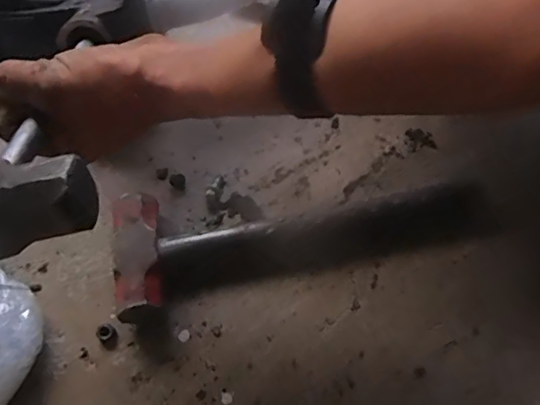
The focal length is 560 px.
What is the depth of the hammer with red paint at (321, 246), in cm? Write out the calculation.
Opposite edges: (115, 282), (479, 187)
Actual span ≈ 33.1 cm
Apparent span = √((479 − 115)² + (282 − 187)²) = 376 px
Depth = focal length × actual span ÷ apparent span = 560 × 33.1 ÷ 376 = 49.3 cm
